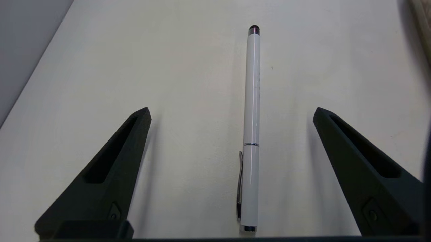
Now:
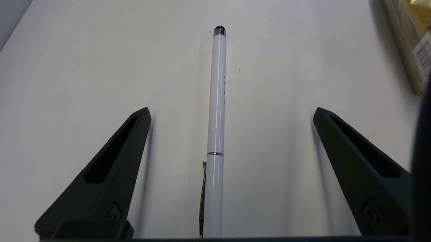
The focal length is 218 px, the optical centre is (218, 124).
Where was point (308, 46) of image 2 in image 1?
[338, 48]
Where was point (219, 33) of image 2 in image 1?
[254, 32]
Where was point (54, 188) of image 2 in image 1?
hidden
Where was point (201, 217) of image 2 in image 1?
[239, 203]
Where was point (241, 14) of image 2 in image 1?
[274, 14]
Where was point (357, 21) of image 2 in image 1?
[385, 25]
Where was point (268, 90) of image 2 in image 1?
[300, 88]
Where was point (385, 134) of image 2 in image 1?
[412, 134]
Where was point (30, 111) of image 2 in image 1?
[76, 98]
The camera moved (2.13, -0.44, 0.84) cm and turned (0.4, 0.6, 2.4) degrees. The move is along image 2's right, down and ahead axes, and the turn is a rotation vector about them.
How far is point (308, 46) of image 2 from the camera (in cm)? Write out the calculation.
Same point in image 1: (338, 48)
Lens distortion: small
Without the rotation = (338, 48) rotated by (-0.4, -0.6, -2.4) degrees = (332, 45)
Parallax in x = 332 - 308 = 24 px
Pixels from centre = 332 - 218 = 114 px
Depth = (focal length * move right - pixels from centre * move ahead) / parallax = (218 * 2.13 - 114 * 0.84) / 24 = (464.34 - 95.76) / 24 = 368.58 / 24 = 15.4 cm
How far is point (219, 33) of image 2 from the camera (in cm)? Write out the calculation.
Same point in image 1: (254, 32)
Lens distortion: small
Without the rotation = (254, 32) rotated by (-0.4, -0.6, -2.4) degrees = (248, 33)
Parallax in x = 248 - 219 = 29 px
Pixels from centre = 248 - 218 = 30 px
Depth = (focal length * move right - pixels from centre * move ahead) / parallax = (218 * 2.13 - 30 * 0.84) / 29 = (464.34 - 25.2) / 29 = 439.14 / 29 = 15.1 cm
